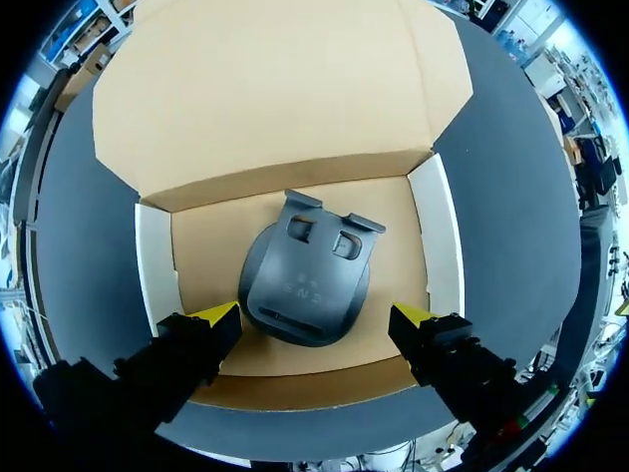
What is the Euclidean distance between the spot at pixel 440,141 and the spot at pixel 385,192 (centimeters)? 7.8 centimeters
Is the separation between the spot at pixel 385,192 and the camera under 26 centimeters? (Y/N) Y
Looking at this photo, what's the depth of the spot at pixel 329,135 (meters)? 0.096 meters
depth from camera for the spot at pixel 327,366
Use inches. 5.2 inches
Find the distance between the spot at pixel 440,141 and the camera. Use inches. 5.7 inches
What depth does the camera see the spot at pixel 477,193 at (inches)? 5.6 inches
